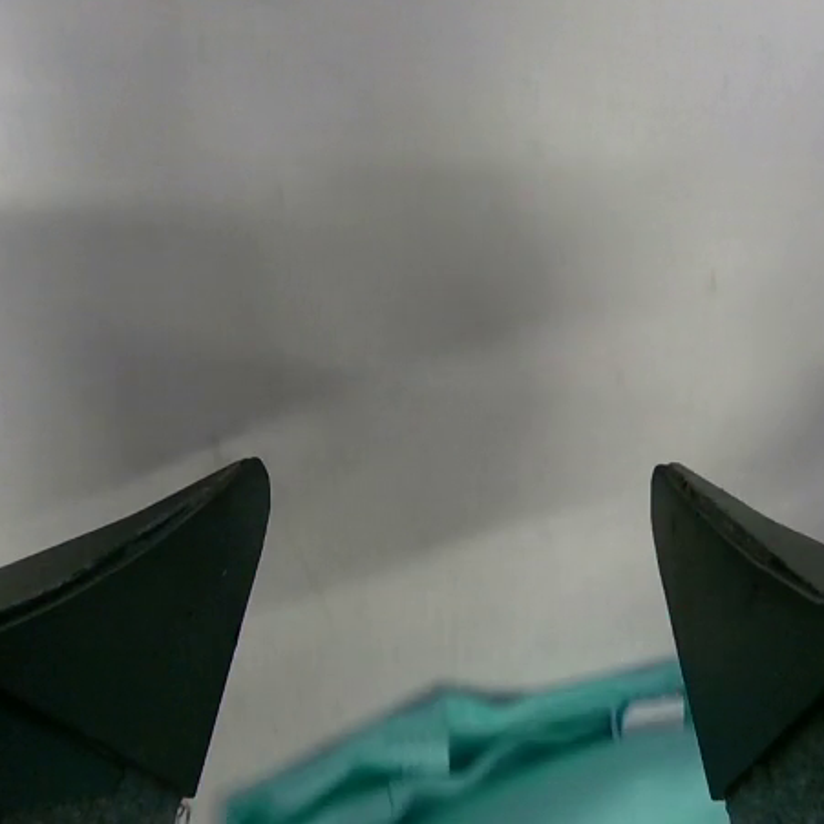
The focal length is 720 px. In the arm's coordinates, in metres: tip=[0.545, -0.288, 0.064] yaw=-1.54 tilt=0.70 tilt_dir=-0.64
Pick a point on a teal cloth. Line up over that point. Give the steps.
Teal cloth: pixel (463, 755)
Where the gripper would land: (392, 407)
Error right in the picture ≈ 0.021 m
Error up in the picture ≈ -0.132 m
Picture right, in the arm's axes = (cos(yaw), sin(yaw)) = (cos(-1.54), sin(-1.54)) = (0.031, -1.000)
Picture up, in the arm's axes = (-sin(yaw), cos(yaw)) = (1.000, 0.031)
Move = error right × picture right + error up × picture up = 0.021 × (0.031, -1.000) + (-0.132) × (1.000, 0.031) = (-0.131, -0.025) m
Target = tip + move = (0.545, -0.288) + (-0.131, -0.025) = (0.414, -0.313) m
Distance to move = √((-0.131)² + (-0.025)²) = 0.133 m
Lined up before moving (within 0.02 m)? 0.133 ≥ 0.02, so no
